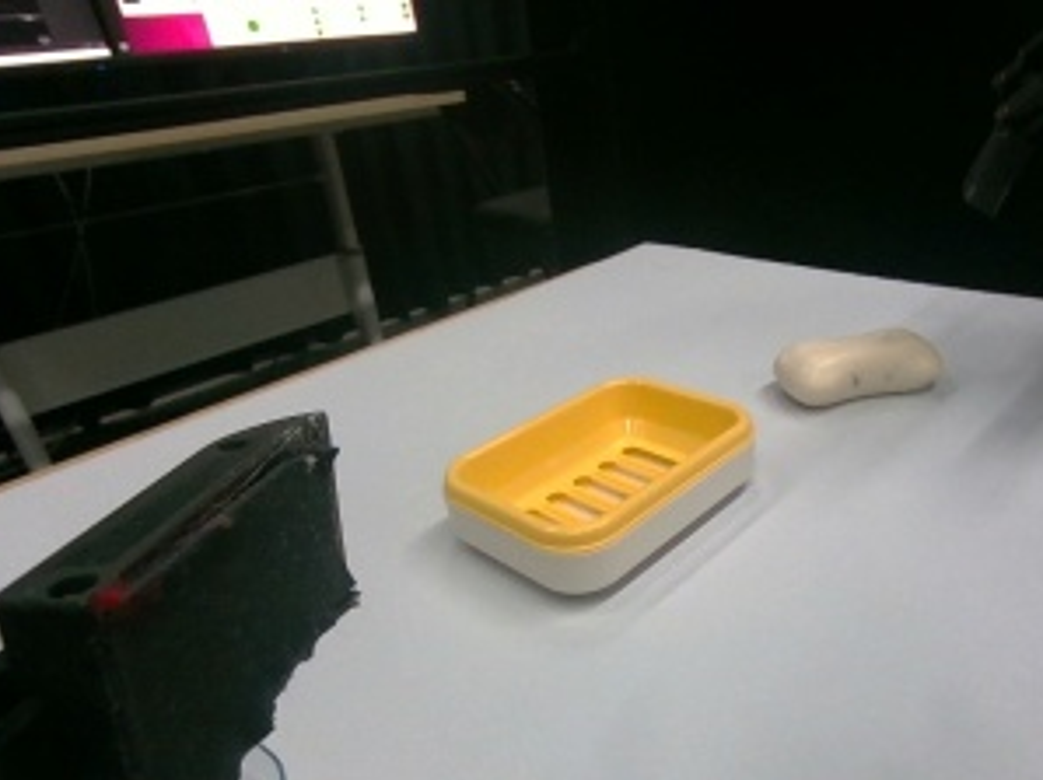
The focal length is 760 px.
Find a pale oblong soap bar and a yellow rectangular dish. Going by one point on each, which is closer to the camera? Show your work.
Pale oblong soap bar: at (876, 362), depth ≈ 42.8 cm
Yellow rectangular dish: at (582, 487), depth ≈ 35.9 cm
Depths: 35.9 < 42.8
Closer: yellow rectangular dish
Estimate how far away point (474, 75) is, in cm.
155.1
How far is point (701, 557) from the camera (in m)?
0.323
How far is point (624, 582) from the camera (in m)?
0.313
